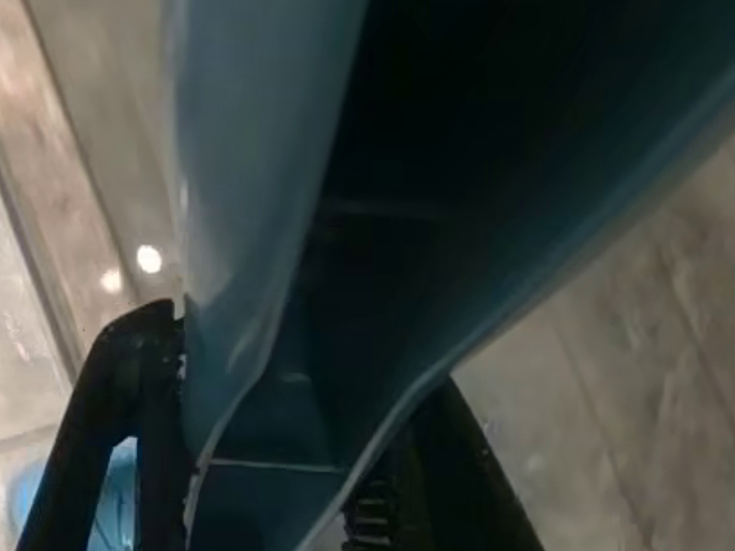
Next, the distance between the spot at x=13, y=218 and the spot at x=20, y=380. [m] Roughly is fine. About 0.08 meters, straight-line.
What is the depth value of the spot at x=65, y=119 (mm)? About 576 millimeters from the camera.
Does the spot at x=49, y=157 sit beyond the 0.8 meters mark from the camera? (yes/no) No.
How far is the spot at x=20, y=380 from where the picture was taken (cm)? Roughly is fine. Roughly 57 centimeters from the viewpoint.
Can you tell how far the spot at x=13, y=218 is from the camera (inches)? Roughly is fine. That's 23 inches.
